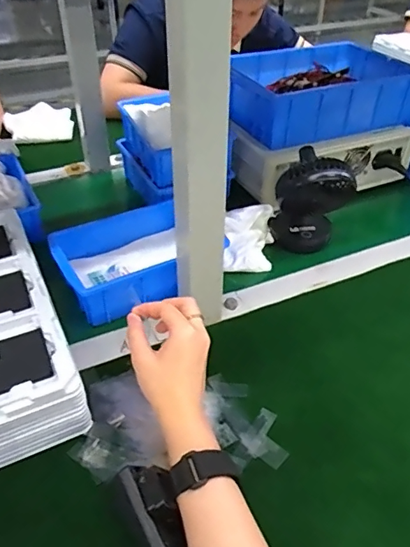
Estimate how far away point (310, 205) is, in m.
0.596
